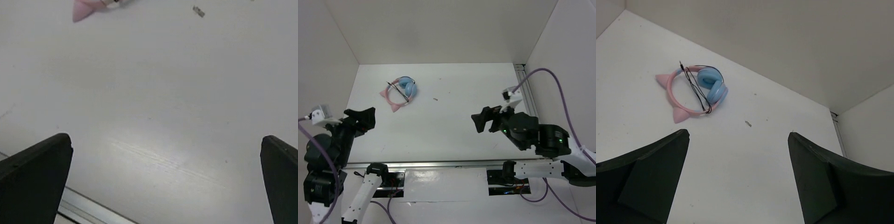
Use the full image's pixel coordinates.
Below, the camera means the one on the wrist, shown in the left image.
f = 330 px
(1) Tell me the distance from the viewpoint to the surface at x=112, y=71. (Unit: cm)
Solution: Somewhere near 62.7 cm.
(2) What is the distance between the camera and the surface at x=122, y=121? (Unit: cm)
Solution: It's about 58.1 cm away.
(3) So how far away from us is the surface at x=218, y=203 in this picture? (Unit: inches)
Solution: Maybe 18.9 in.
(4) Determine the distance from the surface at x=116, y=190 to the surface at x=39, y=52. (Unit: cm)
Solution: Estimated: 34.5 cm.
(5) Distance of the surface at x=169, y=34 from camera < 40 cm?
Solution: No.
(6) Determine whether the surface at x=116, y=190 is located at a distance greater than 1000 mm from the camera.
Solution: No.
